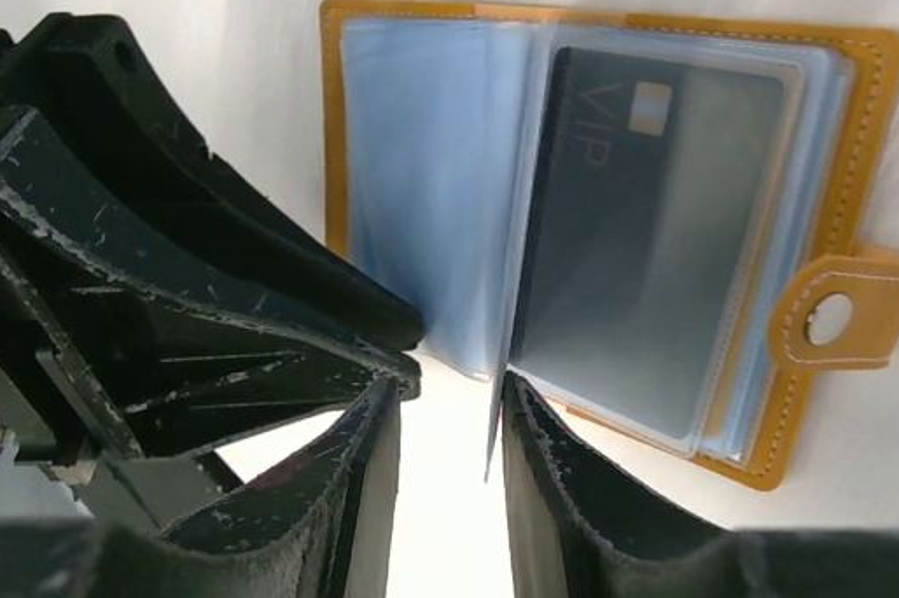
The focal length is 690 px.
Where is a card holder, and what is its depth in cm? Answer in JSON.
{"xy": [606, 203], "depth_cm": 16.6}
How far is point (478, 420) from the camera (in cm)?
21.8
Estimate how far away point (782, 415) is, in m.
0.16
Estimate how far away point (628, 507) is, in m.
0.08
